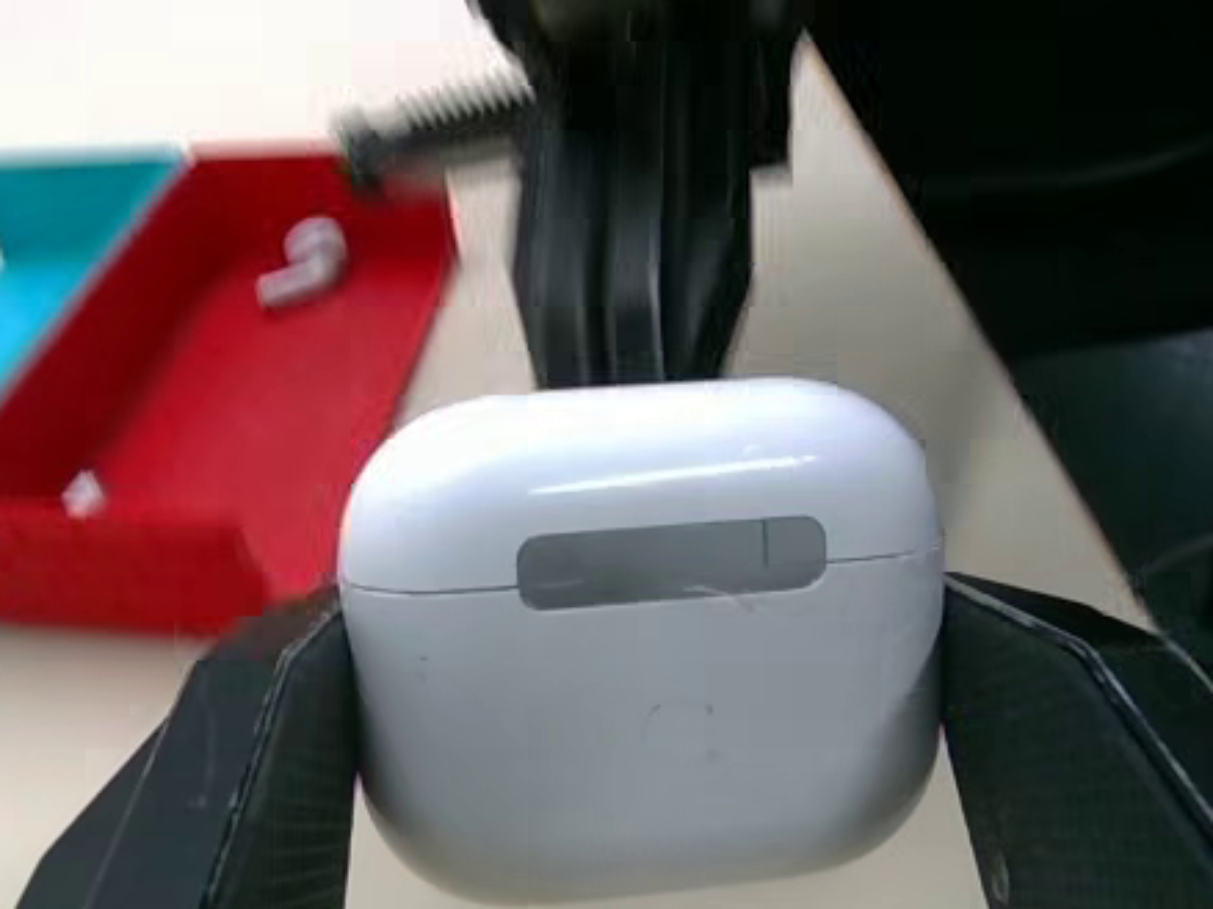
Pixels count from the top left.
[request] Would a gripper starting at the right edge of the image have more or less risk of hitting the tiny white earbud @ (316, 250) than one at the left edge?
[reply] Less.
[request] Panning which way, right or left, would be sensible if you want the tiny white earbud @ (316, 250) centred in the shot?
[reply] Left.
